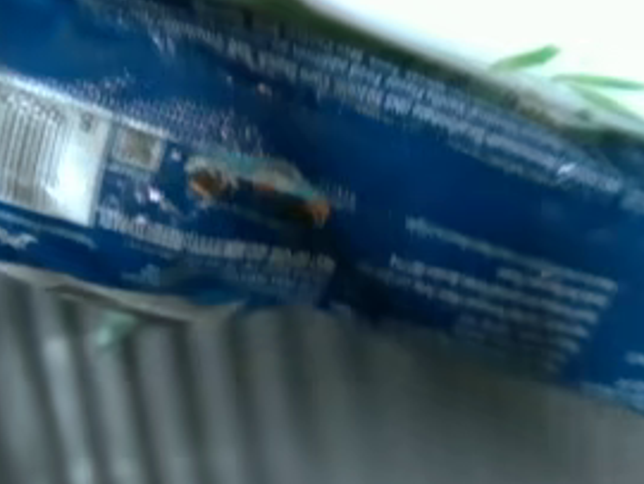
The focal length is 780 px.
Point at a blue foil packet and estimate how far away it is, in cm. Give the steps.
Position in the image: (115, 134)
Endpoints: (212, 304), (278, 21)
Apparent span = sqrt((278 - 212)^2 + (304 - 21)^2) = 291 px
True span ≈ 4.6 cm
Distance = focal length * true span / apparent span = 780 * 4.6 / 291 = 12.3 cm
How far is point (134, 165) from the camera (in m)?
0.115
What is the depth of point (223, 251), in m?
0.122
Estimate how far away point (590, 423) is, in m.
0.170
